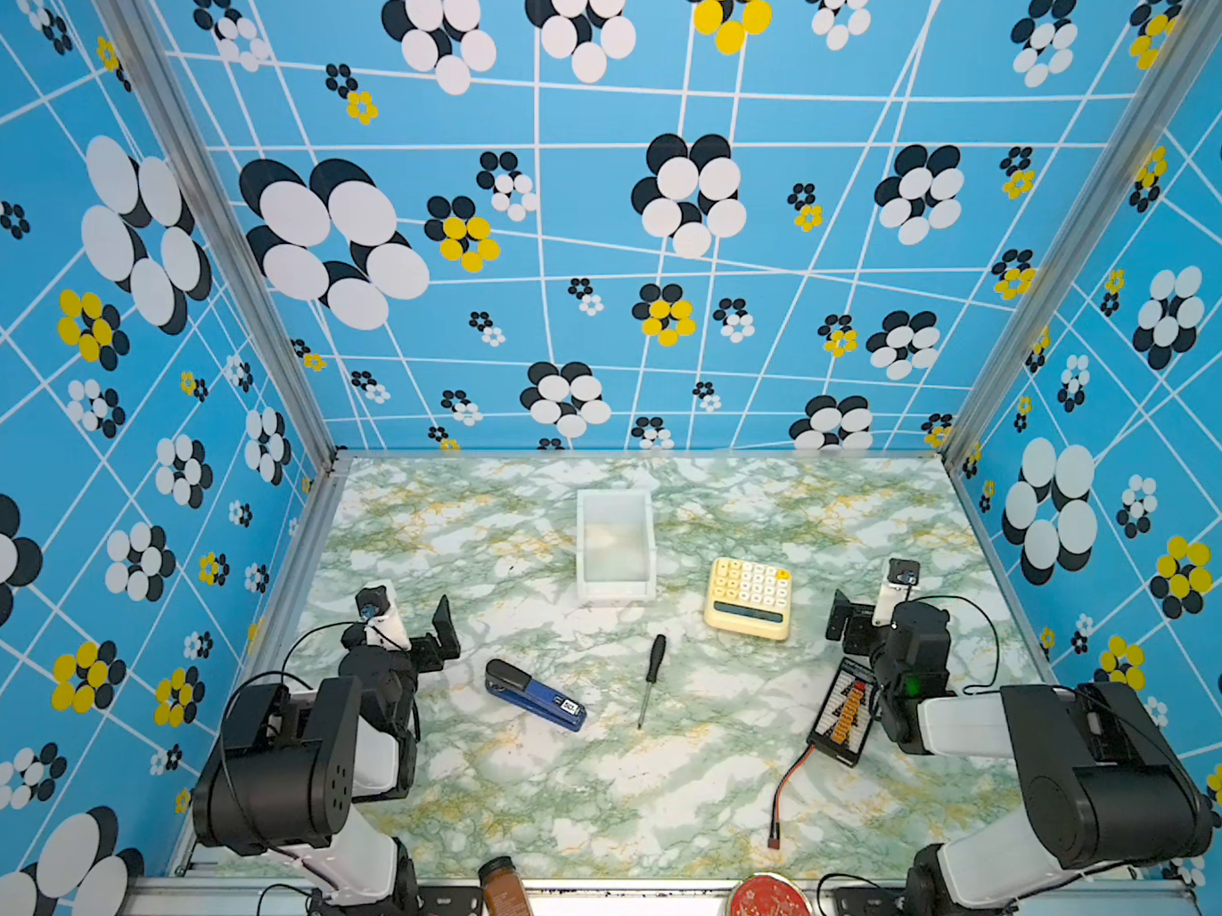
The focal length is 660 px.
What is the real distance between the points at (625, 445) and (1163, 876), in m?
0.975
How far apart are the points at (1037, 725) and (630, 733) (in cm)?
51.7
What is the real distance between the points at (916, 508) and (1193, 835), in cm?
74.5
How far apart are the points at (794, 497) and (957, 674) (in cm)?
37.8
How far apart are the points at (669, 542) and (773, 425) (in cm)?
32.3
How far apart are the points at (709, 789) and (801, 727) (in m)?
0.157
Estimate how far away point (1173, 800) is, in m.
0.452
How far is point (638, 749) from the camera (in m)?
0.882
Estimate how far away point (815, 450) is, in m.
1.268
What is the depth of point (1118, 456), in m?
0.895
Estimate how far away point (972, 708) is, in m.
0.612
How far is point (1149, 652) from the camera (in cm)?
84.1
